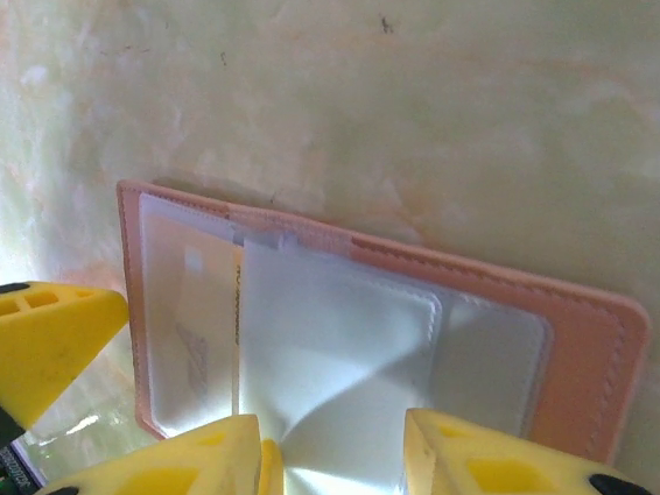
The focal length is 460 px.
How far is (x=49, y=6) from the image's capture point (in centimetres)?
18.5

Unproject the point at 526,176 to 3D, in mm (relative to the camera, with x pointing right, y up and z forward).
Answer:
(37, 13, 85)

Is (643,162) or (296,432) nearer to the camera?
(643,162)

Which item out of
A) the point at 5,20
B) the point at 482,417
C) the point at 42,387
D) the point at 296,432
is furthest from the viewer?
the point at 5,20

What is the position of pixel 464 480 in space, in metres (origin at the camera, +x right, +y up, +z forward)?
(0.019, -0.033, 0.063)

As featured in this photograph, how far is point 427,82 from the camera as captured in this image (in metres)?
0.09

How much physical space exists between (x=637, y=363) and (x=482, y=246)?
0.110 ft

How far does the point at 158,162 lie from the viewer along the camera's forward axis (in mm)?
157

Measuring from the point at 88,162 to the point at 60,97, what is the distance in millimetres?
33

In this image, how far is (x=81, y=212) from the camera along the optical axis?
20.1cm

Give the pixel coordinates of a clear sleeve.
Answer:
[337, 336]

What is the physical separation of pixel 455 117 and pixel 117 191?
0.14 metres

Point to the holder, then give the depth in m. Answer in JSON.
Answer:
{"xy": [582, 347], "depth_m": 0.083}

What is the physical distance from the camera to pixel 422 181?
3.87 inches

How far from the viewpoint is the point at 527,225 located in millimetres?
87

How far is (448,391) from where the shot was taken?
9.8 cm

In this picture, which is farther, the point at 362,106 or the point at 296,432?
the point at 296,432

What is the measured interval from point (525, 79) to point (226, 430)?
0.273 ft

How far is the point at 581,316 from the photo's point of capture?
8.2cm
